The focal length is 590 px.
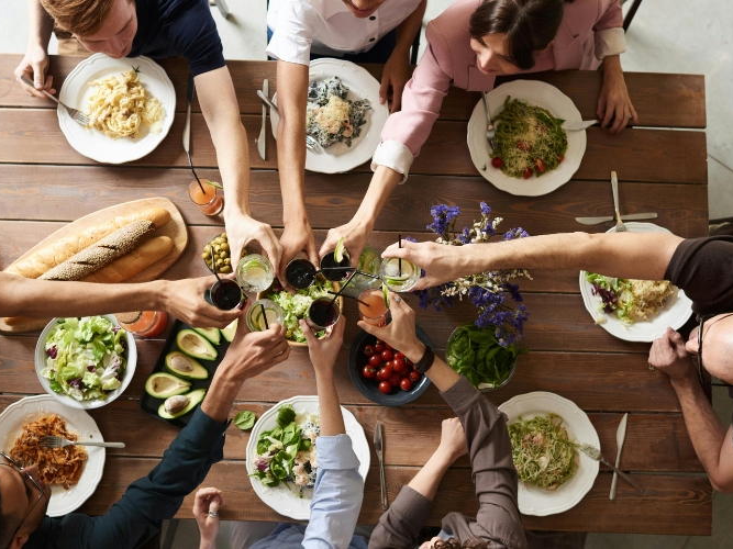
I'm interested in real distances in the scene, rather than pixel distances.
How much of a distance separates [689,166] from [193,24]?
6.69ft

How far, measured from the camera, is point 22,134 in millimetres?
2379

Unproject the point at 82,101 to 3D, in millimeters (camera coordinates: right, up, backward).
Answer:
(-1153, 704, -2358)

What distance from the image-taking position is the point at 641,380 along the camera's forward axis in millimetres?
2357

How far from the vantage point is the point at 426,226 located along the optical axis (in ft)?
7.57

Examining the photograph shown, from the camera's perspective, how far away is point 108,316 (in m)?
2.24

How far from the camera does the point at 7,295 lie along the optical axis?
195 centimetres

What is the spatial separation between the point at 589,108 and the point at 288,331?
4.98 feet

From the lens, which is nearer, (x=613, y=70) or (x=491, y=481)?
(x=491, y=481)

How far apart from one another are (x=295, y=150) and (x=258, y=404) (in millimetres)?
980

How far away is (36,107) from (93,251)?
29.1 inches

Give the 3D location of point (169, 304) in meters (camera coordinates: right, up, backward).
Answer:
(-0.68, -0.11, -2.03)

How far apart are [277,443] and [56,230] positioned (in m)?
1.23

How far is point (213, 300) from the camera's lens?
6.67 ft

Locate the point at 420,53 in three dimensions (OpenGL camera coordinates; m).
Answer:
(0.34, 1.39, -3.77)

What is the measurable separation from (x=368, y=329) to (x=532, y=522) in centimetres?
98

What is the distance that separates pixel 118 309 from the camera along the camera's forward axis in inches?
79.8

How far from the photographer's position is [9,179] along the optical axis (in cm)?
236

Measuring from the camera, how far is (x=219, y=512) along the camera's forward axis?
222 cm
